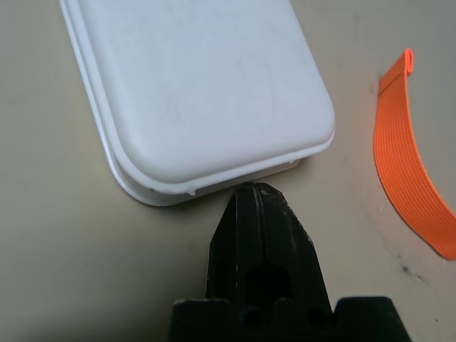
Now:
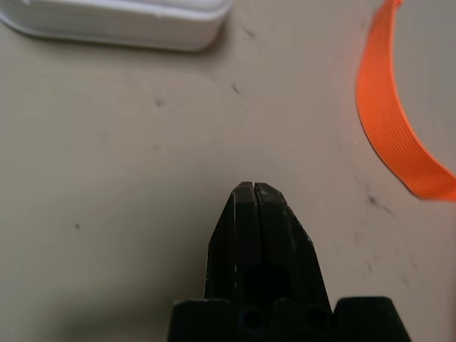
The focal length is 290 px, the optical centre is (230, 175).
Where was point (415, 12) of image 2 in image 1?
[414, 75]
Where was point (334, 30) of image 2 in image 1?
[346, 98]
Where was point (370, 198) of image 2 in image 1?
[403, 267]
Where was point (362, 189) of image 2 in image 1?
[393, 258]
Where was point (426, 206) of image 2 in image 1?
[455, 267]
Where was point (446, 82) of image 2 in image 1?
[452, 137]
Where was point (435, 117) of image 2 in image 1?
[449, 174]
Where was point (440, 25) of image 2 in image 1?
[437, 84]
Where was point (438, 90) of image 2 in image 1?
[447, 146]
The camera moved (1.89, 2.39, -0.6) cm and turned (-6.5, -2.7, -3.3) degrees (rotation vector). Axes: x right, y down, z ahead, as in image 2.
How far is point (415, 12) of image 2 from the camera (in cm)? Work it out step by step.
In image 1: (414, 75)
Lens distortion: small
Without the rotation = (414, 75) rotated by (6.5, 2.7, 3.3) degrees = (450, 45)
Parallax in x = 450 - 415 = 35 px
Pixels from centre = 450 - 230 = 220 px
Depth = (focal length · move right - pixels from centre · move ahead) / parallax = (290 · 1.89 - 220 · (-0.6)) / 35 = (548.1 - (-132)) / 35 = 680.1 / 35 = 19.4 cm
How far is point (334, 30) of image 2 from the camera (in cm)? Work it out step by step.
In image 1: (346, 98)
Lens distortion: small
Without the rotation = (346, 98) rotated by (6.5, 2.7, 3.3) degrees = (372, 67)
Parallax in x = 372 - 334 = 38 px
Pixels from centre = 372 - 230 = 142 px
Depth = (focal length · move right - pixels from centre · move ahead) / parallax = (290 · 1.89 - 142 · (-0.6)) / 38 = (548.1 - (-85.2)) / 38 = 633.3 / 38 = 16.7 cm
